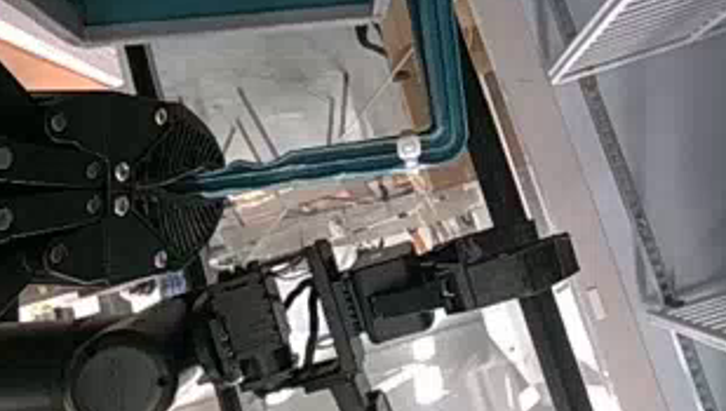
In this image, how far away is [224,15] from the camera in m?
0.330

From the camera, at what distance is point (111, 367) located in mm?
341

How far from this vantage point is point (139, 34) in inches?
12.72

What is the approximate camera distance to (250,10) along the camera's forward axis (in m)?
0.332

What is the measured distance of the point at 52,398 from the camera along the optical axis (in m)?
0.355

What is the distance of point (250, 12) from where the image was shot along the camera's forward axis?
0.332 meters

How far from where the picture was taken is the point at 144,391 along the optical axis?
0.342m
